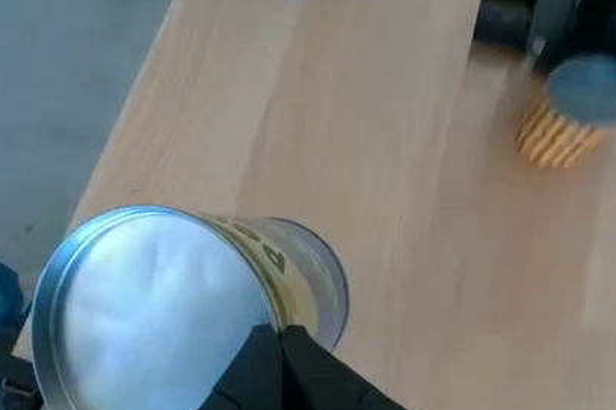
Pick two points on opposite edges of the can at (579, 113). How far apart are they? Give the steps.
Real size ≈ 6.2 cm
Edges: (547, 81), (605, 139)
Apparent size = √((605 − 547)² + (139 − 81)²) = 82 px
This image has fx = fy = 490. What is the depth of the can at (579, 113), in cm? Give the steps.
Distance from the camera = focal length × real size / apparent size = 490 × 6.2 / 82 = 37.0 cm
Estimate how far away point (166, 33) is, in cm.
32.6
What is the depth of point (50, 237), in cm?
135.9
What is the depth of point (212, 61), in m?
0.314
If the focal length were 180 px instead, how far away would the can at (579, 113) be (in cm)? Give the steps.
Distance from the camera = focal length × real size / apparent size = 180 × 6.2 / 82 = 13.6 cm
